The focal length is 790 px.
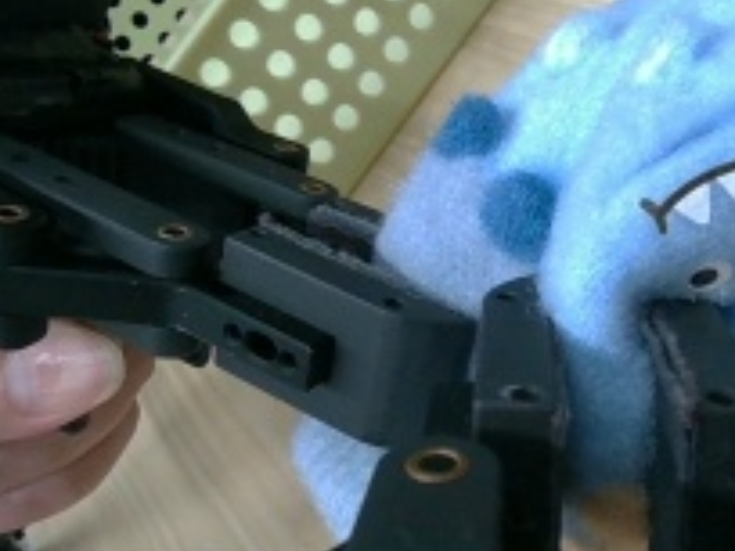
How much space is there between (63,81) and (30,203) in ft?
0.17

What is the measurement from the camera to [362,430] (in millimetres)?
121

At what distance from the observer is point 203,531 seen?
0.906 ft

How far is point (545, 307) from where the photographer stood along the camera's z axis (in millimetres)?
91

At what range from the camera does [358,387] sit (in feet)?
0.39

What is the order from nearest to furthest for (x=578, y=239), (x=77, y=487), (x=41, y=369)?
(x=578, y=239) < (x=41, y=369) < (x=77, y=487)

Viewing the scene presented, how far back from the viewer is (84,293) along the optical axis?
0.13m

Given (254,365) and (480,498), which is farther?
(254,365)

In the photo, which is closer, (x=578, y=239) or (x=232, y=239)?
(x=578, y=239)

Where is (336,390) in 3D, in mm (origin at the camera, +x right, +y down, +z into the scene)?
(-4, 18, 123)

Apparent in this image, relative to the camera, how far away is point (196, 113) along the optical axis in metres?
0.18

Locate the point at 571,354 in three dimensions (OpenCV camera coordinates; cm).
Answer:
(2.3, 0.9, 8.6)

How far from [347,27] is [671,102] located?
0.20 meters

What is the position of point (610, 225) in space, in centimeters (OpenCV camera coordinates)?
(2.7, -0.6, 8.5)

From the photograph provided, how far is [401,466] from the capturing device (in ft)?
0.22

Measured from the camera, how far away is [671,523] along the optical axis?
0.07 meters

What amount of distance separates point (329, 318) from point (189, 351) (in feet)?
0.10

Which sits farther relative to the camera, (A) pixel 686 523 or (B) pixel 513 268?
(B) pixel 513 268

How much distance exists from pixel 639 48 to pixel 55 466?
0.542 feet

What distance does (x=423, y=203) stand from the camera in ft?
0.41

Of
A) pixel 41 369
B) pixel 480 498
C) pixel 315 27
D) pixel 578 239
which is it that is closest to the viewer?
pixel 480 498

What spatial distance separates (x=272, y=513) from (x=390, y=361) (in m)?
0.16

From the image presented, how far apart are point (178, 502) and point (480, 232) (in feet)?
0.69
